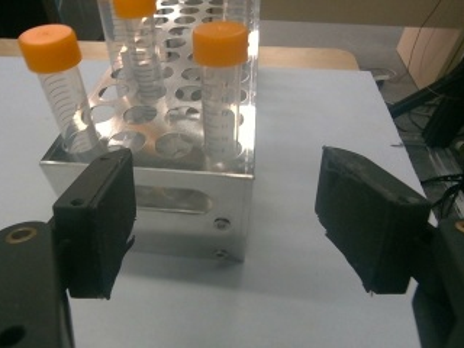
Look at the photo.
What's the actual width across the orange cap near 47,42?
0.019 meters

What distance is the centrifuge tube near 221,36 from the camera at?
0.109 meters

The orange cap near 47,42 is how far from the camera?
0.113 meters

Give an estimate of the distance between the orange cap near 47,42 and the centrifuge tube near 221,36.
0.063 meters

